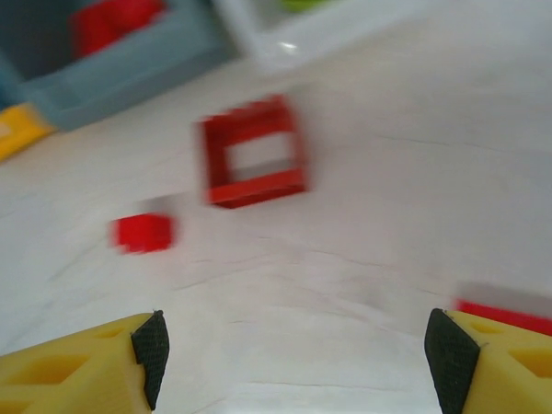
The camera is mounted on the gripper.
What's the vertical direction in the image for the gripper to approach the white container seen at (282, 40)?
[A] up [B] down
[A] up
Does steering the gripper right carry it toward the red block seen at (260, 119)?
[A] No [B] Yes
[A] No
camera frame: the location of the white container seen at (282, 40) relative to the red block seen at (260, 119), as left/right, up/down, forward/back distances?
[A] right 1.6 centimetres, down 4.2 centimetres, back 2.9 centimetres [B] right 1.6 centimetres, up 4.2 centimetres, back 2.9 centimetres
[B] right 1.6 centimetres, up 4.2 centimetres, back 2.9 centimetres
